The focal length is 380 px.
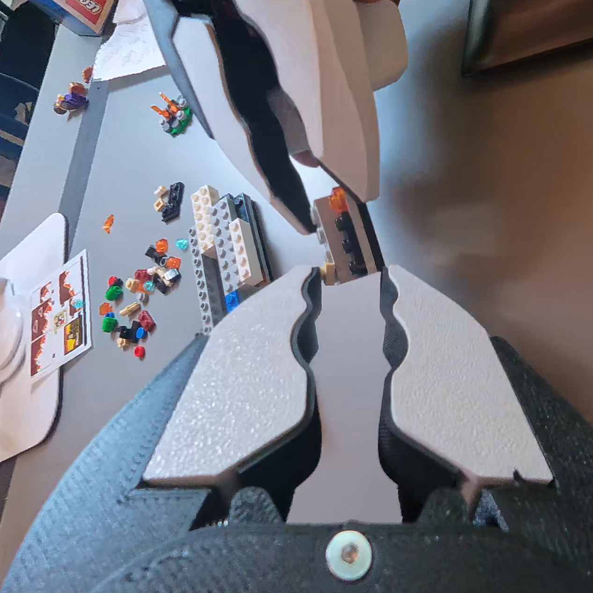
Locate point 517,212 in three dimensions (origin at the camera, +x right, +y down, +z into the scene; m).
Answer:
(0.097, -0.037, 0.150)

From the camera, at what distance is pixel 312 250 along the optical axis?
0.708 feet

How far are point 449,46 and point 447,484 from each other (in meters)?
0.22

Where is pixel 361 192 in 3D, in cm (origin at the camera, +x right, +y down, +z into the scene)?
(2.3, -3.4, 12.1)

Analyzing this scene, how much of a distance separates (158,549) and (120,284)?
302 millimetres

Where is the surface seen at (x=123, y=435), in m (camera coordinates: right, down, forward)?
(-0.030, 0.025, 0.075)

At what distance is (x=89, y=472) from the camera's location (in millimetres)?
70

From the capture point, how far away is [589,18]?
5.42 inches

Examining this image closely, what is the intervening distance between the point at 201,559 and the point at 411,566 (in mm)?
27

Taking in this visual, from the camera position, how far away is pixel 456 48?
0.610 ft

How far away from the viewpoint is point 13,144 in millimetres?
1809

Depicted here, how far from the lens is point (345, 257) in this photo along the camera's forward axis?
0.439ft

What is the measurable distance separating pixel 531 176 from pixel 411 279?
0.09m

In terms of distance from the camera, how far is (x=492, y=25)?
0.16m

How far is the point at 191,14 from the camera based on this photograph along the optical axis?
150 mm

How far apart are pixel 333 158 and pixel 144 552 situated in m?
0.10

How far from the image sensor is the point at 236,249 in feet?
0.73
